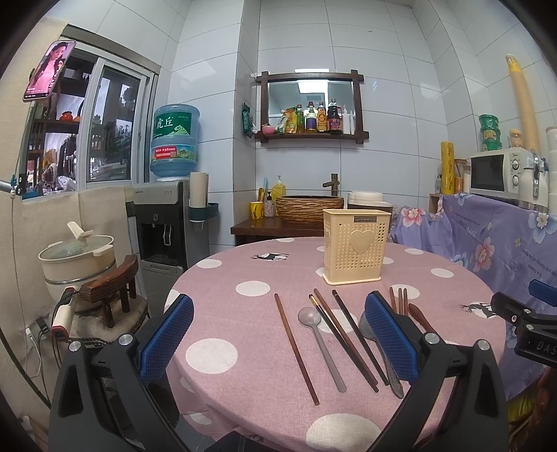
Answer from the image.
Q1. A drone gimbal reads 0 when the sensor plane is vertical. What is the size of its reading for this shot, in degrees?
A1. 11

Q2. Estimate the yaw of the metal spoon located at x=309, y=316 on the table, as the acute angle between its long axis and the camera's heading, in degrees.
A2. 14

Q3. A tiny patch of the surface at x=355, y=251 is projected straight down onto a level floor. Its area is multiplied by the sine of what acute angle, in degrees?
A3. 5

